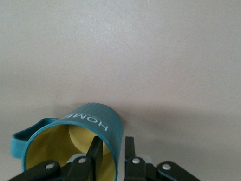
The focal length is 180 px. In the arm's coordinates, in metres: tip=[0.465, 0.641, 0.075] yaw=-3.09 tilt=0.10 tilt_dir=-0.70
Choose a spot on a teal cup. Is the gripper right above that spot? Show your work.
Teal cup: at (93, 120)
Going straight down, the gripper lands at: (114, 147)
Error right in the picture ≈ -0.020 m
Error up in the picture ≈ 0.024 m
Picture right, in the arm's axes = (cos(yaw), sin(yaw)) = (cos(-3.09), sin(-3.09)) = (-0.999, -0.052)
Picture up, in the arm's axes = (-sin(yaw), cos(yaw)) = (0.052, -0.999)
Move = error right × picture right + error up × picture up = -0.020 × (-0.999, -0.052) + 0.024 × (0.052, -0.999) = (0.021, -0.023) m
New position = tip + move = (0.465, 0.641) + (0.021, -0.023) = (0.486, 0.618) m
Length of the move = √(0.021² + (-0.023)²) = 0.031 m
Lined up (within 0.02 m)? 0.031 ≥ 0.02, so no
